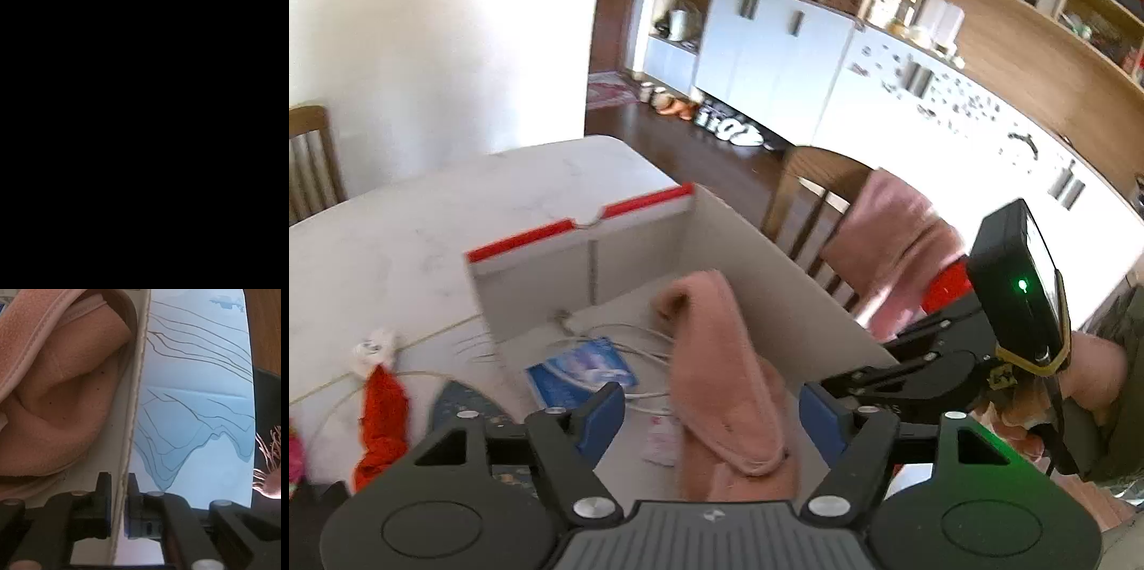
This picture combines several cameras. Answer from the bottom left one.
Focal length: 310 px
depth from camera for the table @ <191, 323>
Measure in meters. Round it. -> 0.27 meters
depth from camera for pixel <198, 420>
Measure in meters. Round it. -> 0.23 meters
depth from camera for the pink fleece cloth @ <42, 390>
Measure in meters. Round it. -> 0.17 meters
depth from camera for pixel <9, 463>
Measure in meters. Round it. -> 0.17 meters
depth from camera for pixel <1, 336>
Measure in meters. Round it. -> 0.16 meters
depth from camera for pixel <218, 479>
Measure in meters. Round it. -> 0.22 meters
